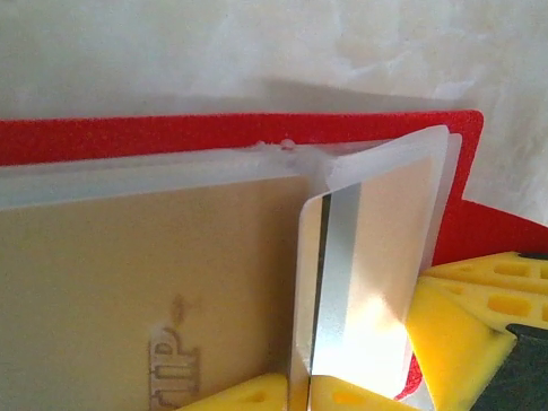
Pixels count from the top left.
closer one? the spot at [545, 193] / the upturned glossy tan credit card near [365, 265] the upturned glossy tan credit card near [365, 265]
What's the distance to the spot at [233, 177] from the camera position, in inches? 3.0 in
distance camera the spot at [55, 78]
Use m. 0.063 m
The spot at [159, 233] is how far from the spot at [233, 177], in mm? 16 mm
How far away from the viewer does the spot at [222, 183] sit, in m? 0.074 m
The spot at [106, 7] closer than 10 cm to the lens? yes
